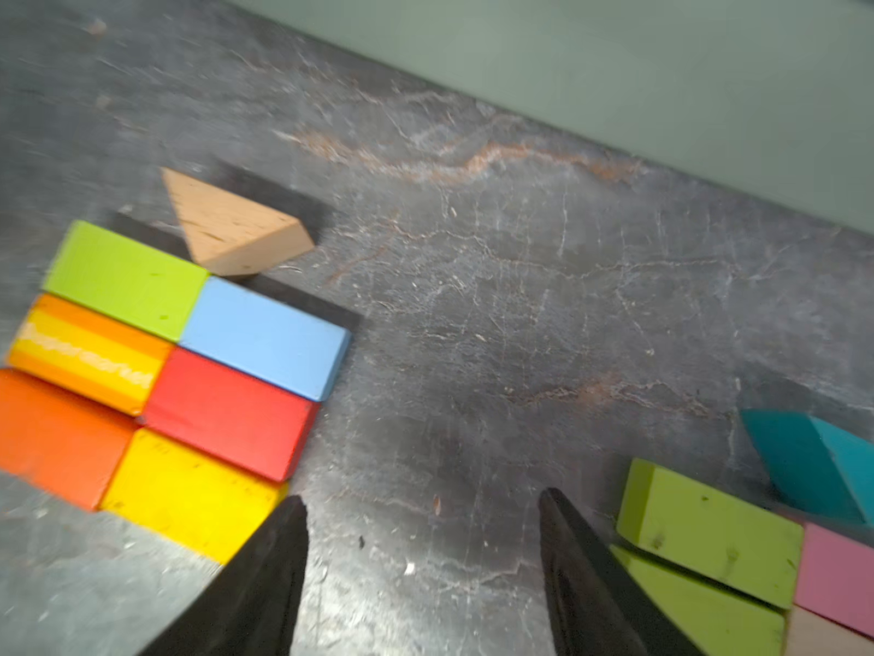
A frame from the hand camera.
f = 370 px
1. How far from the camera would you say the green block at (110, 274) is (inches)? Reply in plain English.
Estimated at 5.8 in.
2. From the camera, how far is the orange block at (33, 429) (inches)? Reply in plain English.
5.4 in or so.
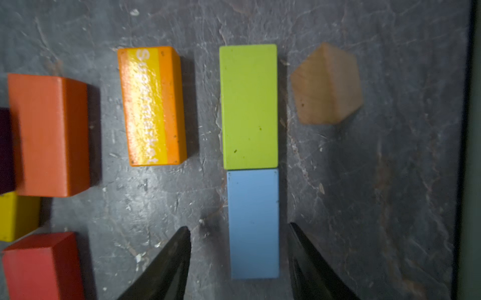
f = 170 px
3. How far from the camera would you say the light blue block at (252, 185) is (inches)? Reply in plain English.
Estimated at 3.6 in.
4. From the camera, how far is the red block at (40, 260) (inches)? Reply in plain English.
3.7 in or so.
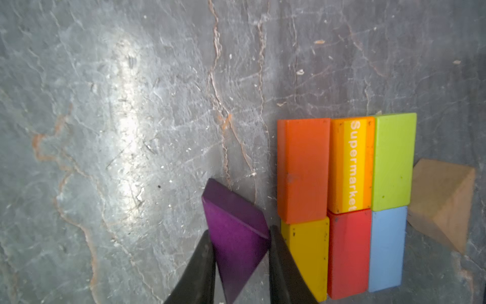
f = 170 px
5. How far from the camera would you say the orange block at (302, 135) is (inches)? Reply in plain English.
Estimated at 3.9 in.
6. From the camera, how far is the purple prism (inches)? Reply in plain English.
3.3 in or so.
